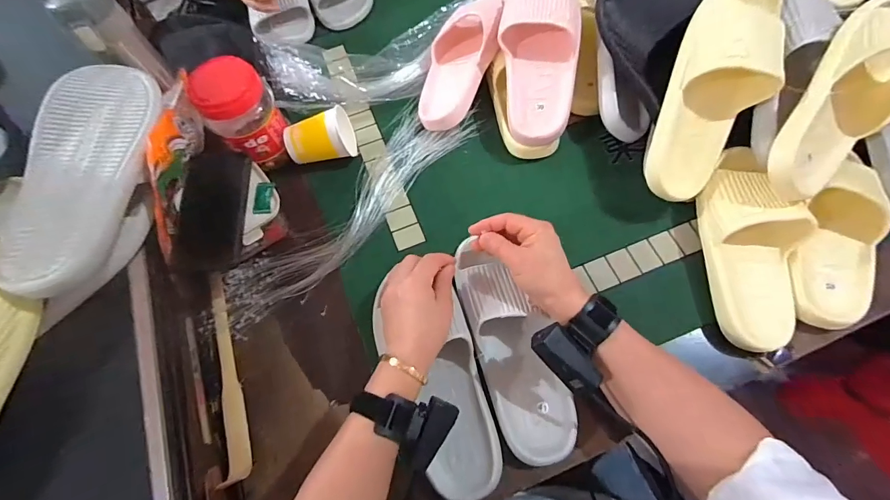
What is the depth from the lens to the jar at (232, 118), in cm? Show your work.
Edge pixels: (208, 60), (276, 167)
Real size across the line of sight ≈ 17.3 cm
Size in pixels = √((276 - 208)² + (167 - 60)²) = 127 px
Focal length ≈ 400 px
Distance = focal length · real size / size in pixels = 400 · 17.3 / 127 = 54.5 cm
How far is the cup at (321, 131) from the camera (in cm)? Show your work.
Edge pixels: (286, 151), (354, 128)
Real size across the line of sight ≈ 10.1 cm
Size in pixels = √((354 - 286)² + (151 - 128)²) = 72 px
Distance = focal length · real size / size in pixels = 400 · 10.1 / 72 = 56.1 cm
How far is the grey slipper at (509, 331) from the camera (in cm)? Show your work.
Edge pixels: (473, 235), (544, 466)
Real size across the line of sight ≈ 27.1 cm
Size in pixels = √((544 - 473)² + (466 - 235)²) = 242 px
Distance = focal length · real size / size in pixels = 400 · 27.1 / 242 = 44.8 cm
